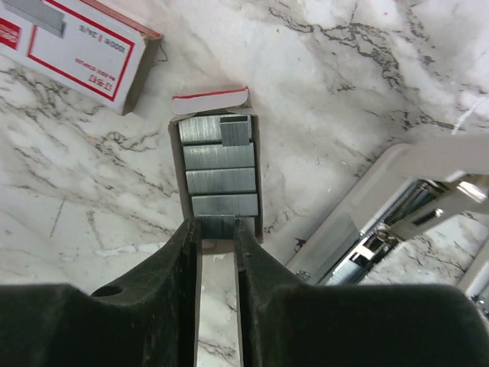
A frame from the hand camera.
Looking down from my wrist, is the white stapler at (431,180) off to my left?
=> No
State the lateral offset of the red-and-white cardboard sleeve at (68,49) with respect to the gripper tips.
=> 6.3 centimetres left
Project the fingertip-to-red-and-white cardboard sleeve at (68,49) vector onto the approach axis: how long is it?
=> 5.3 centimetres
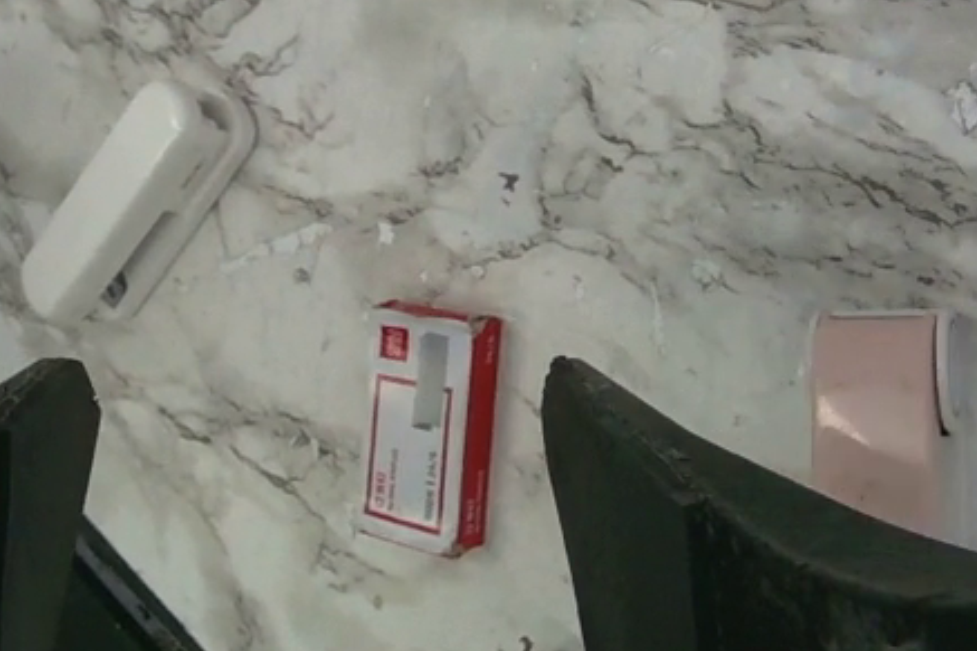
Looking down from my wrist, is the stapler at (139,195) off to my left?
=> Yes
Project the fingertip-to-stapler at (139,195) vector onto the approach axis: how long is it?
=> 14.5 centimetres
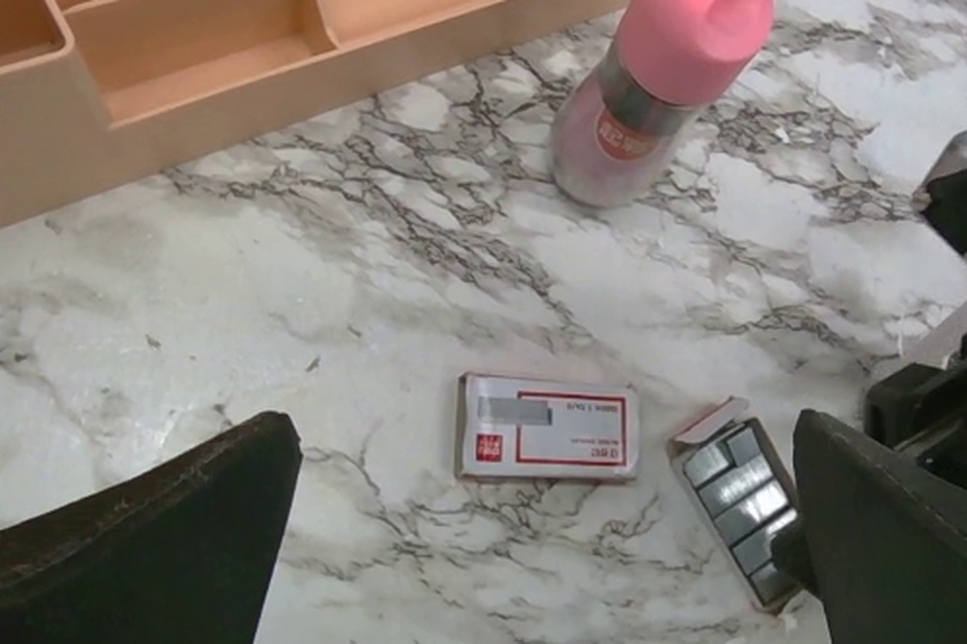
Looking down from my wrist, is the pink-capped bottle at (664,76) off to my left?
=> No
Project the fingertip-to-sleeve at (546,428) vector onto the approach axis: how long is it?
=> 9.3 centimetres
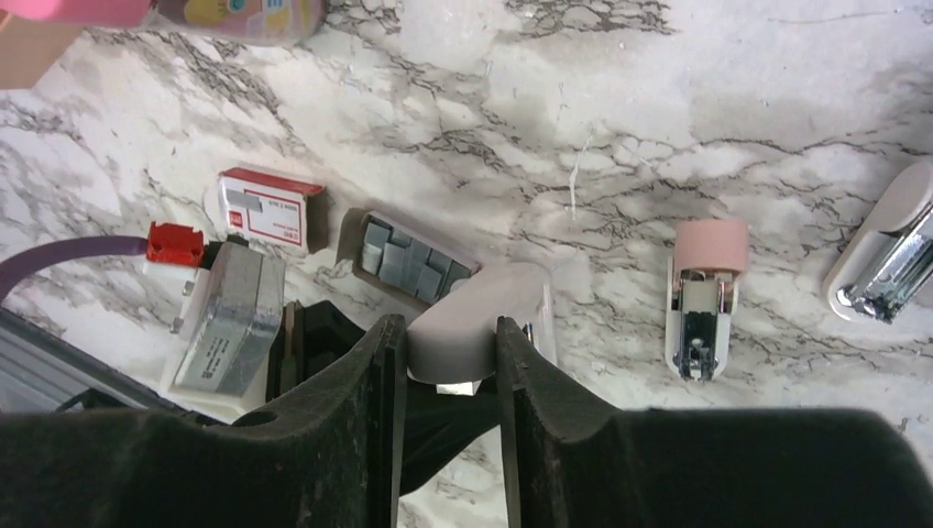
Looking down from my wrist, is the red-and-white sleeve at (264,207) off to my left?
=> Yes
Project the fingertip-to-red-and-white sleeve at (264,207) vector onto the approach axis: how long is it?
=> 12.6 centimetres
